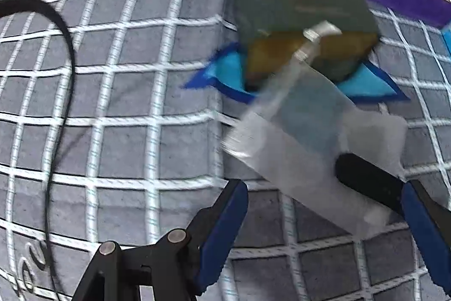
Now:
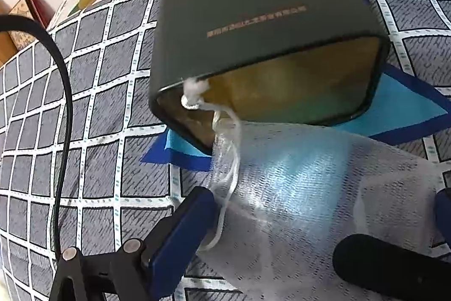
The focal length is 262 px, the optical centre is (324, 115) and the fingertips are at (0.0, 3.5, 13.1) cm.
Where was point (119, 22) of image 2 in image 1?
out of view
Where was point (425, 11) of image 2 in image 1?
[388, 27]
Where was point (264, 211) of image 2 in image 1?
[292, 127]
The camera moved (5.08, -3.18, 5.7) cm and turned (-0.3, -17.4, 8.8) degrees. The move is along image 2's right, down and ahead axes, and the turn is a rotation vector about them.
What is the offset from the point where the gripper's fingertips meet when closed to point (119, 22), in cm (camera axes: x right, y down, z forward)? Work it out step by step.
Same point in image 1: out of view, so can't triangulate
Depth by eye: about 14.6 cm
Right of the camera: about -15.9 cm
Down from the camera: about -7.2 cm
Offset = (right, down, depth) - fingertips = (-15.9, -7.2, 14.6) - (0.0, 3.5, 13.1) = (-15.9, -10.7, 1.5) cm
Between the fingers? no
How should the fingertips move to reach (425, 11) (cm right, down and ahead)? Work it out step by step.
Same point in image 1: (388, 27)
Lens distortion: too large to triangulate
Depth by eye: about 15.6 cm
Right of the camera: about 6.8 cm
Down from the camera: about -6.9 cm
Offset = (right, down, depth) - fingertips = (6.8, -6.9, 15.6) - (0.0, 3.5, 13.1) = (6.8, -10.4, 2.5) cm
Between the fingers? no
